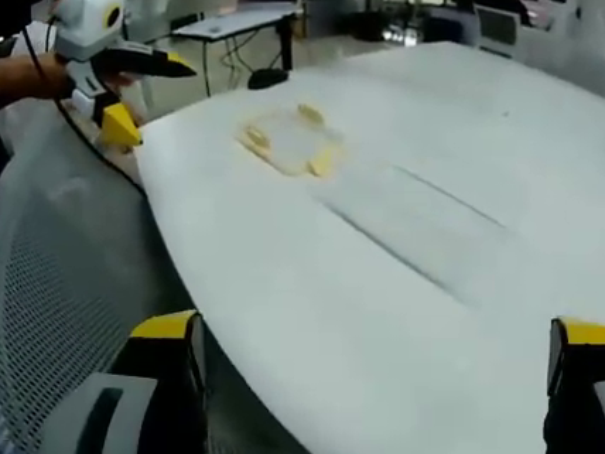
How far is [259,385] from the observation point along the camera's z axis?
19.4 cm

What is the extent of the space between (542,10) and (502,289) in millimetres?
3519

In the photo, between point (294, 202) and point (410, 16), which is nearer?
point (294, 202)

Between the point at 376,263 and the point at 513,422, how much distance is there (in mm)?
176

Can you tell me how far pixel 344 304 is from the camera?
23.2 centimetres

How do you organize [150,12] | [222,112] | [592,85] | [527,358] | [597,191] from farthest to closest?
[150,12]
[592,85]
[222,112]
[597,191]
[527,358]

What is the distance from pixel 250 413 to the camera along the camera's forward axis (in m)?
0.187

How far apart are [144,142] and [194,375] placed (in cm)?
51.4

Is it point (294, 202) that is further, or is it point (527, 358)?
point (294, 202)

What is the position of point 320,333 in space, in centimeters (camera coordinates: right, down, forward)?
(1.0, 8.0, 21.7)

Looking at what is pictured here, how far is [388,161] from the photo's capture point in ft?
1.173

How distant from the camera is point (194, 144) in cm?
44.7

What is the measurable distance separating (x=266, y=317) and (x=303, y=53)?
4.021m

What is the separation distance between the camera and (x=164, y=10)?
396.2 centimetres

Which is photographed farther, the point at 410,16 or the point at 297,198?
the point at 410,16

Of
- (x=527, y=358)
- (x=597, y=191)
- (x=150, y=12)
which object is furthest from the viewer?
(x=150, y=12)

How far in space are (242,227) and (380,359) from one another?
0.186 m

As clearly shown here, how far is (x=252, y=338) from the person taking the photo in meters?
0.220

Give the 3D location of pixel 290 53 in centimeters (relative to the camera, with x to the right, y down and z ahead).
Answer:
(-6.4, -55.7, 86.1)

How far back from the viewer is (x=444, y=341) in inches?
7.64

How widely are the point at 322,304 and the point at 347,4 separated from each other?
5328 millimetres

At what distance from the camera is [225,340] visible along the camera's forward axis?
0.221 m

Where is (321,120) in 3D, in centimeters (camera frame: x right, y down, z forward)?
(2.4, -15.2, 41.2)
